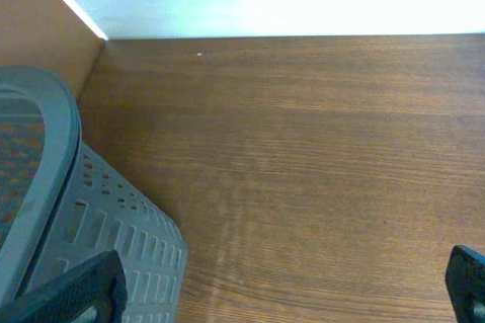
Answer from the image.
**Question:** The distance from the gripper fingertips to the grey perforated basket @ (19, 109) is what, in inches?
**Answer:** roughly 10.4 inches

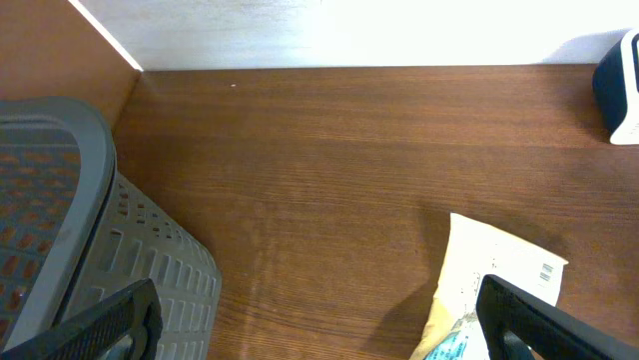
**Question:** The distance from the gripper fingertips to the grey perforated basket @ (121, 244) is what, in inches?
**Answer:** roughly 7.4 inches

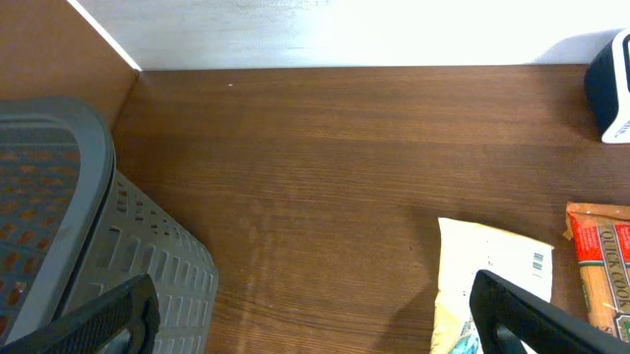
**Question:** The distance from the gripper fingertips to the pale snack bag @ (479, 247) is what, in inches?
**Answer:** roughly 12.4 inches

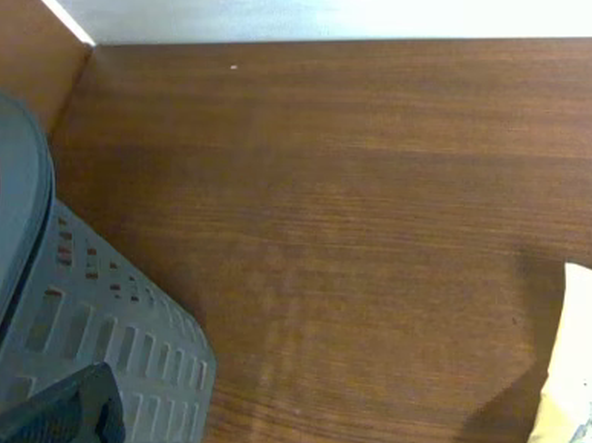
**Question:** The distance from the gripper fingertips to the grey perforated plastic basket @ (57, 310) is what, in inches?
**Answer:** roughly 7.4 inches

